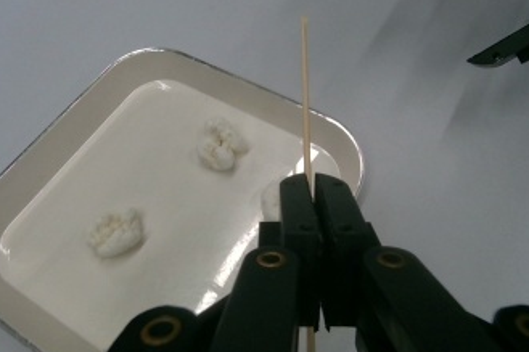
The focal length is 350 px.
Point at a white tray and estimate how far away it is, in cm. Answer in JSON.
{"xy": [110, 161], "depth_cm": 18.5}
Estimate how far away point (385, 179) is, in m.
0.18
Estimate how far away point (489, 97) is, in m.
0.20
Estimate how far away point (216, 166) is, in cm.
17.6
